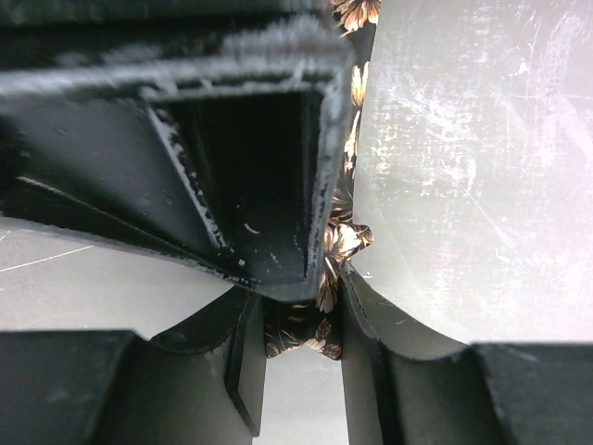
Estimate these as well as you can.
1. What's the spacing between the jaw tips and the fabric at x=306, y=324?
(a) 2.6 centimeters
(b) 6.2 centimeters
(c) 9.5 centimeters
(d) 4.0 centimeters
(a) 2.6 centimeters
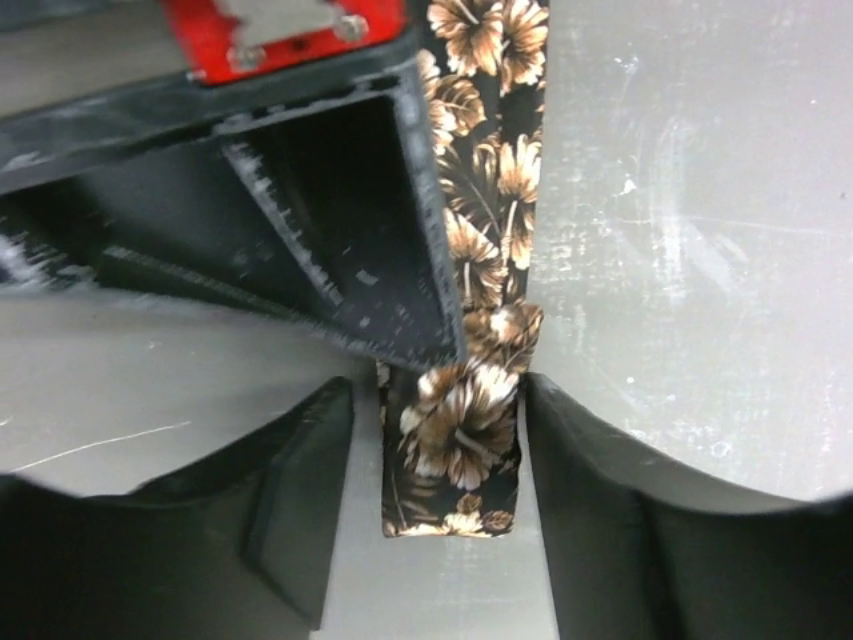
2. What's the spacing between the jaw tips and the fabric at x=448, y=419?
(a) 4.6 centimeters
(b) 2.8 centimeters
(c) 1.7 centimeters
(c) 1.7 centimeters
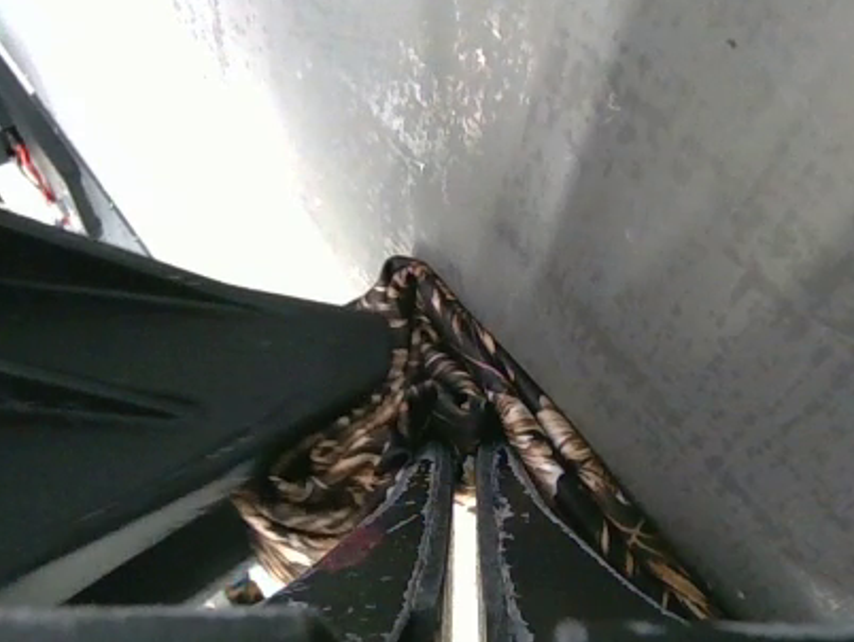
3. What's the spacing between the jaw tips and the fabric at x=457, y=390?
1.8 centimeters.
